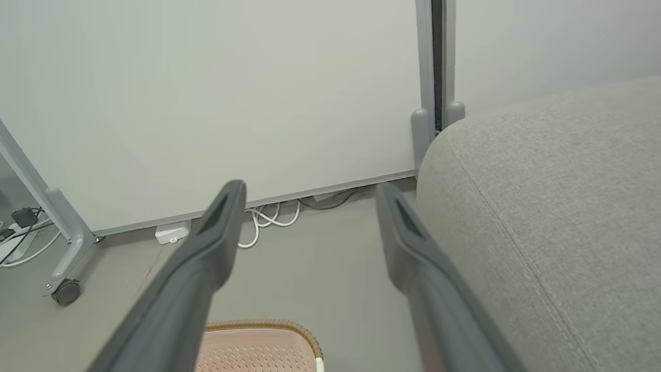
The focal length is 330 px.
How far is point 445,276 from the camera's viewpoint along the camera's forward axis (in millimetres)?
73

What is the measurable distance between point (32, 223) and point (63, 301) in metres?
0.56

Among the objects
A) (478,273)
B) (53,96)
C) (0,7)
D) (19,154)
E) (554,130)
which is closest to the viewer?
(478,273)

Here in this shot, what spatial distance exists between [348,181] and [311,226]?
0.493 feet

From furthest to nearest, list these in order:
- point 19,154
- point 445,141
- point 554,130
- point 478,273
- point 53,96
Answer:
point 19,154 → point 53,96 → point 445,141 → point 554,130 → point 478,273

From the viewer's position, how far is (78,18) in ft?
1.90

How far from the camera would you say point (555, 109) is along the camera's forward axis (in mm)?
401

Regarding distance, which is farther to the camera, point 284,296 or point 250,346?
point 284,296

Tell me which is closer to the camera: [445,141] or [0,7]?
[445,141]

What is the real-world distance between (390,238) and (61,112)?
34.58 inches

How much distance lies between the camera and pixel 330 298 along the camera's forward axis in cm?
66.5

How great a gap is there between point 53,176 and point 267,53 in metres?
0.64

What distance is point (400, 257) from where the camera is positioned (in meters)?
0.08

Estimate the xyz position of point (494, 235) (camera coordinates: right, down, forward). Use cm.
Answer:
(14.6, 4.5, 30.0)

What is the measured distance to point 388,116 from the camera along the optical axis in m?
0.74

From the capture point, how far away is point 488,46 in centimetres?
66.8

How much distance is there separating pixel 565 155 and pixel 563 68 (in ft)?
1.69

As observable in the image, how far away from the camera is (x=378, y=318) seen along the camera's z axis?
60.9cm

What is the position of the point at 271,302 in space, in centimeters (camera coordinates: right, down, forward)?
(-12.5, 24.2, 68.1)

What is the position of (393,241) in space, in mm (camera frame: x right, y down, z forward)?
(16, 14, 84)

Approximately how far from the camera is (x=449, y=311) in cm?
6.7

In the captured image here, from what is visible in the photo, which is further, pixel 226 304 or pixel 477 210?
pixel 226 304

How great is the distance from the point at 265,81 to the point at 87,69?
371mm
